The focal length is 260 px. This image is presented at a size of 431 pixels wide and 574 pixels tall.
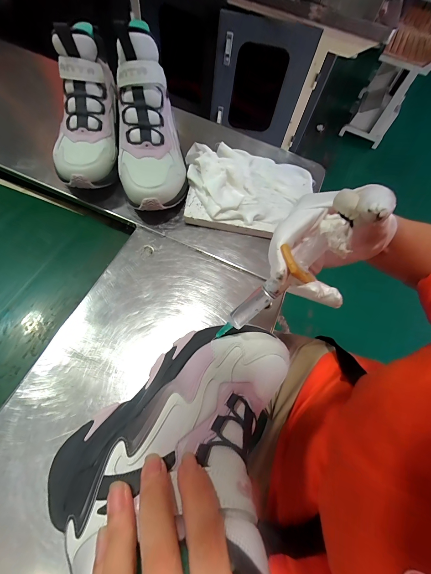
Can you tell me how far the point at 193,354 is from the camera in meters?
0.232

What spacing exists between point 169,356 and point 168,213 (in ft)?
0.792

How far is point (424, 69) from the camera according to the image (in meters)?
1.484

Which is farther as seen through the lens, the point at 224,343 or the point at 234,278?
the point at 234,278

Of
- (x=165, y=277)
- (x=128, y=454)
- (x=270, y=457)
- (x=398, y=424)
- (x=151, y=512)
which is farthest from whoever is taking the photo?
(x=270, y=457)

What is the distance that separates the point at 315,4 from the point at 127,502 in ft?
4.873

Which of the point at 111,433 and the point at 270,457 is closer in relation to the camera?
the point at 111,433

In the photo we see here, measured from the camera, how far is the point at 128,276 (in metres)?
0.343

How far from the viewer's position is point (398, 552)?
0.544 feet

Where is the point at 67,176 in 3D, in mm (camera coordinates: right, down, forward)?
(-203, -152, 355)

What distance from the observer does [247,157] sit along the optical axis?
436 mm

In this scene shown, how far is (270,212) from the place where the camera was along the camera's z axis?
0.399m

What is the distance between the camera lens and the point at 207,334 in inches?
9.71

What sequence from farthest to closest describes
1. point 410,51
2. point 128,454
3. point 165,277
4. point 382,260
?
point 410,51, point 165,277, point 382,260, point 128,454

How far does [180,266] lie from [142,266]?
0.052m

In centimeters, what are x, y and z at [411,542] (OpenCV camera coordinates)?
(12.6, 16.4, 16.5)

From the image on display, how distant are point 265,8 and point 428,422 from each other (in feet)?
4.731

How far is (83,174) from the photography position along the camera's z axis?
1.143 feet

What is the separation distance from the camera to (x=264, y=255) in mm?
388

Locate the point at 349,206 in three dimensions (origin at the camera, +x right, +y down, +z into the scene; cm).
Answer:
(9.6, -5.8, 18.5)

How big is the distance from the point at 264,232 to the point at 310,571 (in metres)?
0.420

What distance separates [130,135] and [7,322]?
0.294 metres

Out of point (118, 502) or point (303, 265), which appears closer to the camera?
point (118, 502)
